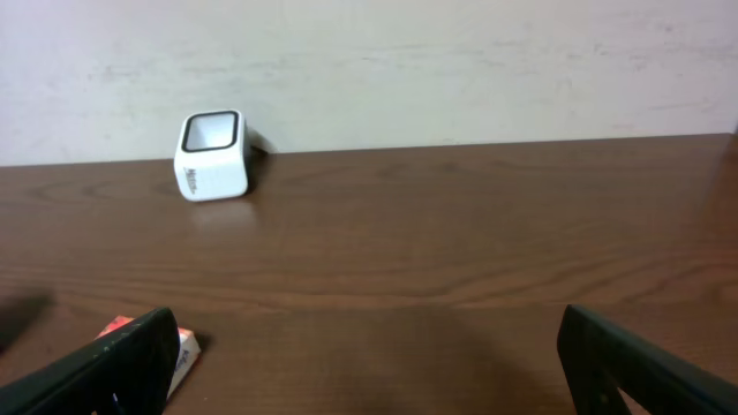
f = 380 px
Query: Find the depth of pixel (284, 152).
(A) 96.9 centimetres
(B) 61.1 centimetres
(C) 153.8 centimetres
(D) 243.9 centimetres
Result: B
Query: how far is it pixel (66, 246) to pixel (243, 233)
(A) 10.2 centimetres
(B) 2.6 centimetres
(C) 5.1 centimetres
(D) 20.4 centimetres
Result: D
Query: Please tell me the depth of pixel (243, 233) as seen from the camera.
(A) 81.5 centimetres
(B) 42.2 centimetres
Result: B
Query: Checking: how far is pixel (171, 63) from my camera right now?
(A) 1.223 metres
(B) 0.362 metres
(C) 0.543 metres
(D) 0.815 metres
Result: C
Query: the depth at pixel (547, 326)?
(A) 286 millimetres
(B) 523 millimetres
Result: A
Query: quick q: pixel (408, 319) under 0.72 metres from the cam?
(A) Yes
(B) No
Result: A
